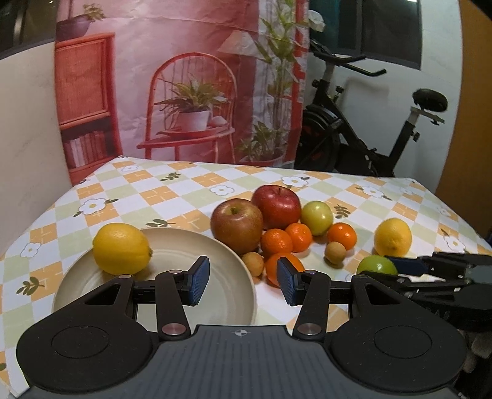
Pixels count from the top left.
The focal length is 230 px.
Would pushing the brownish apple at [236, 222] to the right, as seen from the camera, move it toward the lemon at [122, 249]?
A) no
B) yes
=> A)
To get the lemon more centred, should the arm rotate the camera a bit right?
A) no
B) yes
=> A)
